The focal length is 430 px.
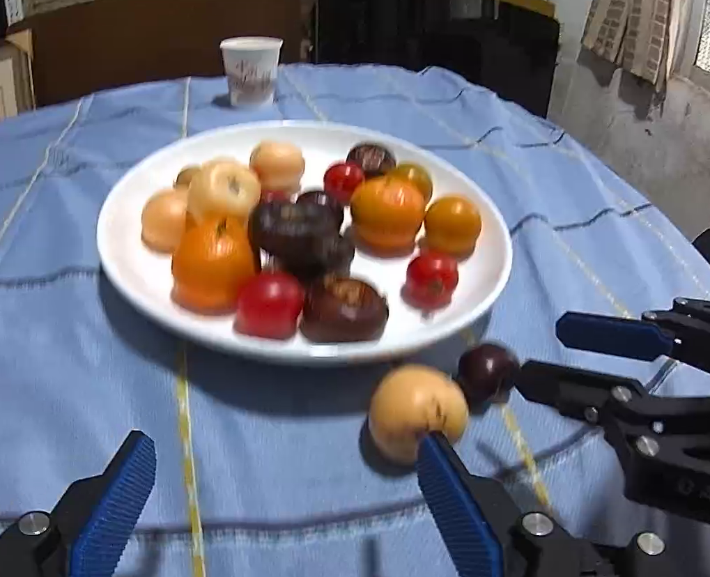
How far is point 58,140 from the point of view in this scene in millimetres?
393

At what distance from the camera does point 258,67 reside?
1.454 ft

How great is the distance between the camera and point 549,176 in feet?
1.448

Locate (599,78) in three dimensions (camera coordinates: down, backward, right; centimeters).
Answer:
(-84.3, -135.9, 100.3)

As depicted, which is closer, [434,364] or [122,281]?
[122,281]

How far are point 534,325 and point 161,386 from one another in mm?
219

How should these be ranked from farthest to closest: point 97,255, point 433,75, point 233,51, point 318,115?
point 433,75, point 318,115, point 233,51, point 97,255

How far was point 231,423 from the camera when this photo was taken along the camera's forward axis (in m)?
0.177

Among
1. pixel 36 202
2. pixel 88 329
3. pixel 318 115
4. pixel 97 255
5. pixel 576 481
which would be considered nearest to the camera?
pixel 576 481

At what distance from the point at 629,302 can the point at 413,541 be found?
0.259m

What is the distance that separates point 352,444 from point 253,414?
4.7cm

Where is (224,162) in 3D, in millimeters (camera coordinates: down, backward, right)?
(-73, -228, -72)

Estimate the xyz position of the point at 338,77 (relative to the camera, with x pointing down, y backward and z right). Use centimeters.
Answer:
(-33.1, -61.5, -1.5)

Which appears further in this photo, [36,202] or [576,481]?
[36,202]

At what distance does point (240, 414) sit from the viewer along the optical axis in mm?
181

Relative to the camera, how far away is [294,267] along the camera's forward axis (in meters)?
0.218

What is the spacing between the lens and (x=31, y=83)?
0.880m

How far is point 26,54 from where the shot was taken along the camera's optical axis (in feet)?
2.698

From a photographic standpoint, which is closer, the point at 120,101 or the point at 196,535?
the point at 196,535

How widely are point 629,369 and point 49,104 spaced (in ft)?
4.683

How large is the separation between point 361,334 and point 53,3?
4.599 feet

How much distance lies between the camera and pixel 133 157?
361mm

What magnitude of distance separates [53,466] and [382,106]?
0.535 meters
